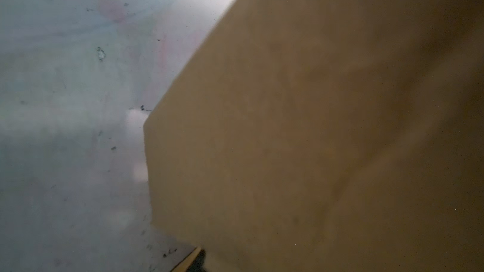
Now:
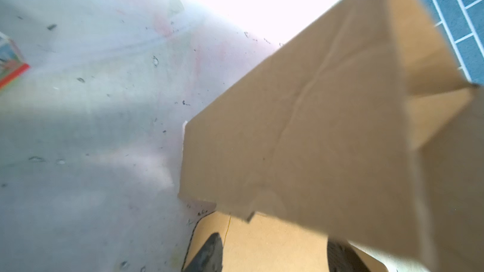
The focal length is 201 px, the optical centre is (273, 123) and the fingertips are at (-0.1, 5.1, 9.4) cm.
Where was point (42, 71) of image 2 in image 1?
out of view
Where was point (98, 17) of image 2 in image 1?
out of view
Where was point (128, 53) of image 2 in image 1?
[58, 43]
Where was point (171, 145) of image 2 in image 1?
[124, 166]
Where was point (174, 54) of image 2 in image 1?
[128, 45]
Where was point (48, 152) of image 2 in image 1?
out of view
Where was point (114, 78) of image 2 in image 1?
[33, 78]
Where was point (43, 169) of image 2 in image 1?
out of view
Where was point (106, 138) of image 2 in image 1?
[18, 164]
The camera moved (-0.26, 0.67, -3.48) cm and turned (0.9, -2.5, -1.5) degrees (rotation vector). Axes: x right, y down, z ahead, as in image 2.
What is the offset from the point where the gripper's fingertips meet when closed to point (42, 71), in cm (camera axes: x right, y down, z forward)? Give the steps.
In image 1: out of view, so can't triangulate
Depth ≈ 11.8 cm
Right of the camera = (x − centre x) × depth / focal length = (42 − 273) × 11.8 / 201 = -13.6 cm
Down from the camera = (y − centre y) × depth / focal length = (71 − 123) × 11.8 / 201 = -3.1 cm
Offset = (right, down, depth) − fingertips = (-13.6, -3.1, 11.8) − (-0.1, 5.1, 9.4) = (-13.5, -8.2, 2.4) cm
Between the fingers? no
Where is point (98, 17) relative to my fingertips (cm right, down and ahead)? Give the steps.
In image 1: out of view, so can't triangulate
Depth ≈ 14.4 cm
Right of the camera ≈ -12.6 cm
Down from the camera ≈ -7.2 cm
Offset = (right, down, depth) − fingertips = (-12.6, -7.2, 14.4) − (-0.1, 5.1, 9.4) = (-12.5, -12.3, 5.0) cm
Between the fingers? no
